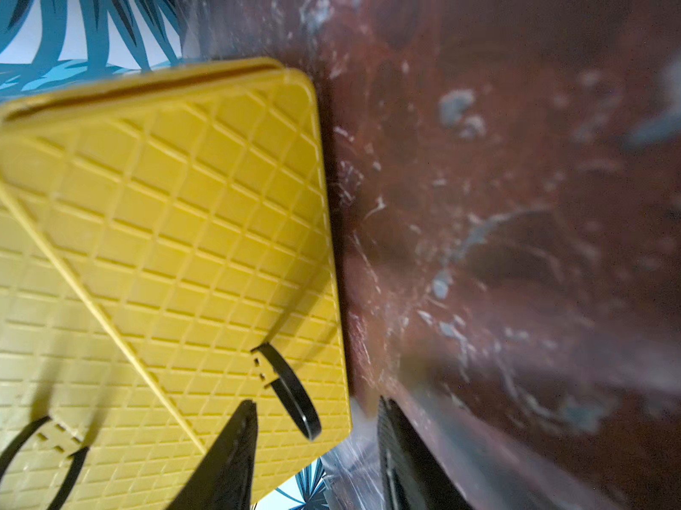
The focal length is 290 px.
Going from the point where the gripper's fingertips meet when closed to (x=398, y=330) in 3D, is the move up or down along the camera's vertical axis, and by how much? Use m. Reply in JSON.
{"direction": "up", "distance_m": 0.027}

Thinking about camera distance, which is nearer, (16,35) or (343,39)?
(343,39)

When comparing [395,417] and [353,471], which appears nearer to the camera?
[395,417]

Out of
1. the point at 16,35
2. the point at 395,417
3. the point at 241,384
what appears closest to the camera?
the point at 395,417

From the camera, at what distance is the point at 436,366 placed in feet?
0.267

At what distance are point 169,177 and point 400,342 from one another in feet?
0.263

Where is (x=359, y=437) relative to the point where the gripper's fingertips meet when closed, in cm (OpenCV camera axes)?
(1.9, 6.2, 9.6)

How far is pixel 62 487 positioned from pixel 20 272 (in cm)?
8.1

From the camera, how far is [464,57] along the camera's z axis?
0.044m

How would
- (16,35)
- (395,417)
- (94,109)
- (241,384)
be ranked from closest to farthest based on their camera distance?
(94,109) < (395,417) < (241,384) < (16,35)

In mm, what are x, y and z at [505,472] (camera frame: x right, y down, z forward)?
(38, 48, 73)

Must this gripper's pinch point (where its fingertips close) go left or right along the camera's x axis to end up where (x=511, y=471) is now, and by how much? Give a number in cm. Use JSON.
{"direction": "right", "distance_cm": 4.7}

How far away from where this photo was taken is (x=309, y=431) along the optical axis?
9.6 cm

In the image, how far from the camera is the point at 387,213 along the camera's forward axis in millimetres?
75

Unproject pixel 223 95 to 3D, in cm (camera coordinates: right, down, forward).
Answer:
(-2.8, -3.6, 6.6)

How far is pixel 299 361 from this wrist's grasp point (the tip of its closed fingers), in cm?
2.9

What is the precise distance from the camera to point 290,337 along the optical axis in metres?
0.113

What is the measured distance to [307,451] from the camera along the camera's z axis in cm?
16.2

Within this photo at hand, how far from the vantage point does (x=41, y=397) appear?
3.28 inches

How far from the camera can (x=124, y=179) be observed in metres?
0.063

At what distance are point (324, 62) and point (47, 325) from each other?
0.103m

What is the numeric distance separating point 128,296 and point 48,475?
84 mm

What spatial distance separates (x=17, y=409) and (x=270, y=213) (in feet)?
0.324

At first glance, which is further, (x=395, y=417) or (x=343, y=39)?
(x=395, y=417)

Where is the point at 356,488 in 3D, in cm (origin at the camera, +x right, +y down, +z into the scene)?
(1.3, 20.4, 27.4)

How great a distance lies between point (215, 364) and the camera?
102 millimetres

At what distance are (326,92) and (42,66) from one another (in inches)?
15.76
